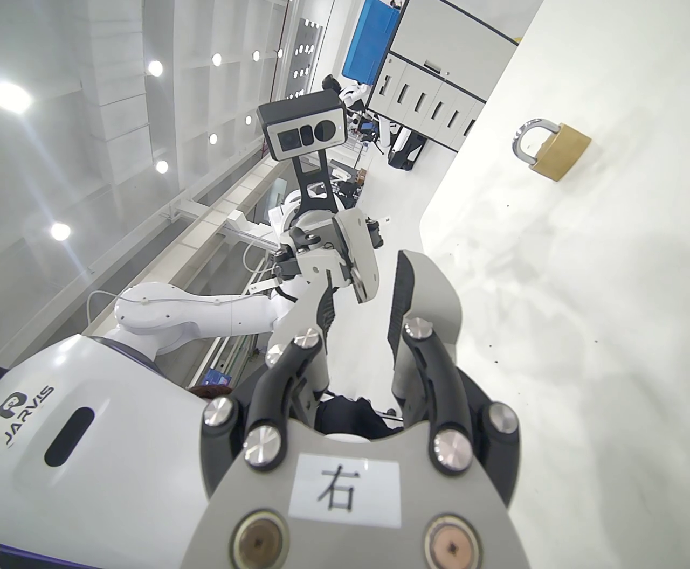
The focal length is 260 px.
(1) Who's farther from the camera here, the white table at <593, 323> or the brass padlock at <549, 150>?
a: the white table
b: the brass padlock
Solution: b
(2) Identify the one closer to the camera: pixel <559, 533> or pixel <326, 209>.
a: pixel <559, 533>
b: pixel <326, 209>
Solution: a
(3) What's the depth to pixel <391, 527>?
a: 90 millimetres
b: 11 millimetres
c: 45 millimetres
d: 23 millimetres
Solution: c
